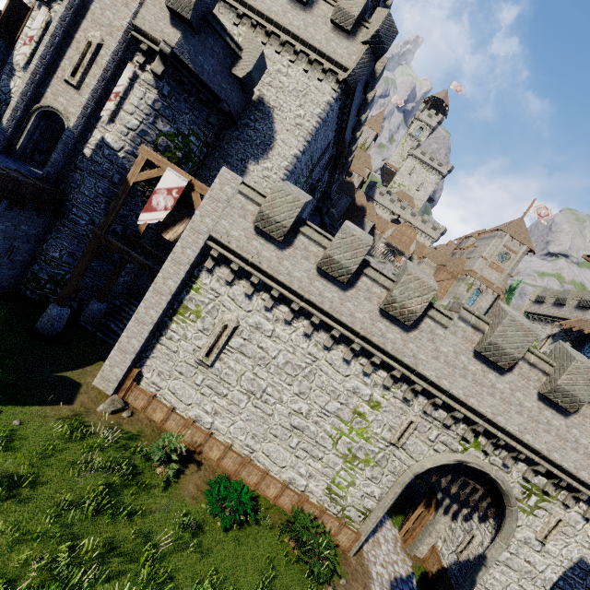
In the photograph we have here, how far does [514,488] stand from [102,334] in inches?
831

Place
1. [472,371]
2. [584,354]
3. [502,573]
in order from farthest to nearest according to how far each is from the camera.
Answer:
[584,354], [502,573], [472,371]

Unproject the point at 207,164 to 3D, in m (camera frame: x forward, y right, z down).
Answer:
(18.28, -5.40, -8.08)

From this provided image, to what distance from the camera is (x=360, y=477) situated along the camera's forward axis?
1284 centimetres

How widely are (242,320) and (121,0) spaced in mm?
16236

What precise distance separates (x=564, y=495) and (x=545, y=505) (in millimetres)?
892

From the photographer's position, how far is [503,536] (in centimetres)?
1252

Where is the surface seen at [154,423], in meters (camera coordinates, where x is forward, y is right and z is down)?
(12.90, -6.15, 5.62)

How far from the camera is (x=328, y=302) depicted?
11914 mm

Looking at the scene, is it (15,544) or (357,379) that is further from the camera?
(357,379)

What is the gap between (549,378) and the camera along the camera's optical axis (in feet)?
37.6

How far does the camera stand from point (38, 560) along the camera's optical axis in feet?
23.1

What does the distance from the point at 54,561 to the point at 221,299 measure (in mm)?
8811

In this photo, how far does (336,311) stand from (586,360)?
986cm

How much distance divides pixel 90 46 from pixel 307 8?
1178cm

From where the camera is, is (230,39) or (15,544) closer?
(15,544)

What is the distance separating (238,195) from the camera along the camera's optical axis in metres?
11.8

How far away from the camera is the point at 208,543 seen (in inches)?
388

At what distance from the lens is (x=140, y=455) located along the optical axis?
1008 centimetres

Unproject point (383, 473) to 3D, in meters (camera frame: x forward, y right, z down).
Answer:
(12.77, 3.85, 7.72)

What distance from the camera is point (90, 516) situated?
8461mm

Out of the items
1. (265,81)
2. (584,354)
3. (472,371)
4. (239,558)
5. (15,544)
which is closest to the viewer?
(15,544)

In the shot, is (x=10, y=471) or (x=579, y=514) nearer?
(x=10, y=471)
